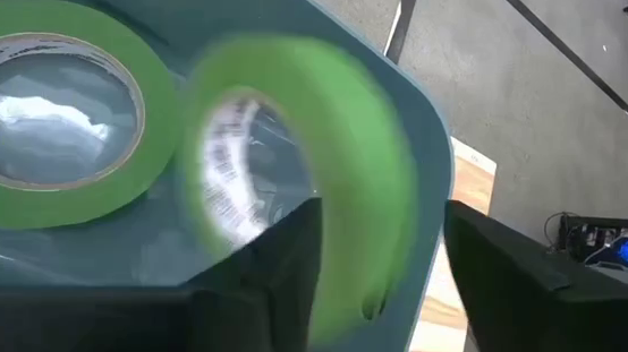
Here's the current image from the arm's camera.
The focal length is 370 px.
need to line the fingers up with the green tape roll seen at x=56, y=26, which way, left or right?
left
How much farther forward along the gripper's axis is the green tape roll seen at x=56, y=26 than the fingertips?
4.3 in
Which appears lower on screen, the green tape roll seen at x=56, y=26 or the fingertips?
the fingertips
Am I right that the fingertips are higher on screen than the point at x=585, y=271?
yes
